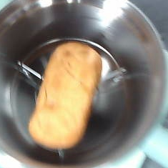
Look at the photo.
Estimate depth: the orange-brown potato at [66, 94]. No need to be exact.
Around 0.25 m.
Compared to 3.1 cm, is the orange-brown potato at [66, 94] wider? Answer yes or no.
Yes.
